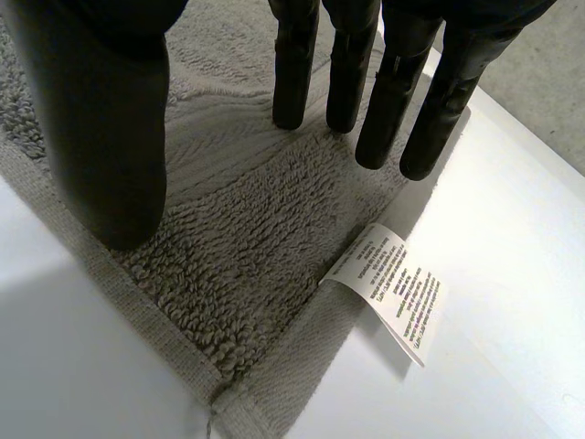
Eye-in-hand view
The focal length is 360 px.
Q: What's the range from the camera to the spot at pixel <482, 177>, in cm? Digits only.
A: 27.3
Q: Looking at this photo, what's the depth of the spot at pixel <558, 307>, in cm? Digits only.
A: 20.7
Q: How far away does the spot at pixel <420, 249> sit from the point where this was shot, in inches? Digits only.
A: 6.9
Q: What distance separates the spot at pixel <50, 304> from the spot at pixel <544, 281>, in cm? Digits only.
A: 25.3
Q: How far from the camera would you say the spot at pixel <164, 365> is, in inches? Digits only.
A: 3.7
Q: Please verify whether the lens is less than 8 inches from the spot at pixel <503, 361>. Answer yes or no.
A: yes
